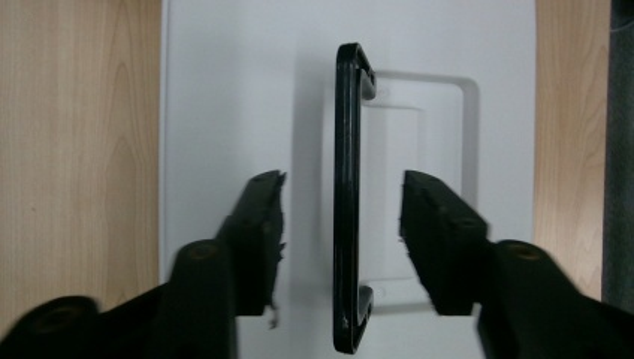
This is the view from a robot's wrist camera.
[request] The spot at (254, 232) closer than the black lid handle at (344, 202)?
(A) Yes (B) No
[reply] A
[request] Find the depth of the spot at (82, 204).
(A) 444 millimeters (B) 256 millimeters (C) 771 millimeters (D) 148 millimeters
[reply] B
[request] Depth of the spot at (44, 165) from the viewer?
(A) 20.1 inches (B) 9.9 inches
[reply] B
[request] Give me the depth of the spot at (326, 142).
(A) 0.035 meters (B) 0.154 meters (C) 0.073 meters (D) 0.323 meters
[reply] B
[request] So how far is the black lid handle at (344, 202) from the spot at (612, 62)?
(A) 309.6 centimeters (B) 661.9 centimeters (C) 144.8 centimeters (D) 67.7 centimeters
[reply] C
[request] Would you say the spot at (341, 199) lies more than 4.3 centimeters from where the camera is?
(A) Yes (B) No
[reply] A
